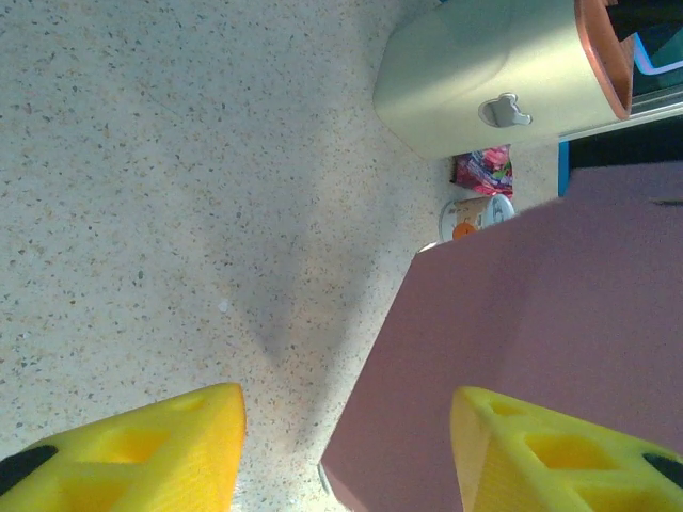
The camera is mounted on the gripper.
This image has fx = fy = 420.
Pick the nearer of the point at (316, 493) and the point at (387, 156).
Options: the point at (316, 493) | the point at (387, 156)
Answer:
the point at (316, 493)
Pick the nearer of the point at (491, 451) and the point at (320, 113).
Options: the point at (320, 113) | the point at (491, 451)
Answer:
the point at (491, 451)
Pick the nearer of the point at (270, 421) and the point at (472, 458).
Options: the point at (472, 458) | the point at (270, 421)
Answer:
the point at (472, 458)
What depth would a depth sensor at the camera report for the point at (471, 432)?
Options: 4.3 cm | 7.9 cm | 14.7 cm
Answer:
7.9 cm
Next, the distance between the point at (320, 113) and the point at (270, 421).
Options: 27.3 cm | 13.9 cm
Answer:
27.3 cm
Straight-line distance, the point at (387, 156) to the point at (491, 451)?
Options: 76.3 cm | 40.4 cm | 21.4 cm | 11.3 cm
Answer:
40.4 cm
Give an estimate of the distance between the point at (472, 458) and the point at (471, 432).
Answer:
0.5 cm
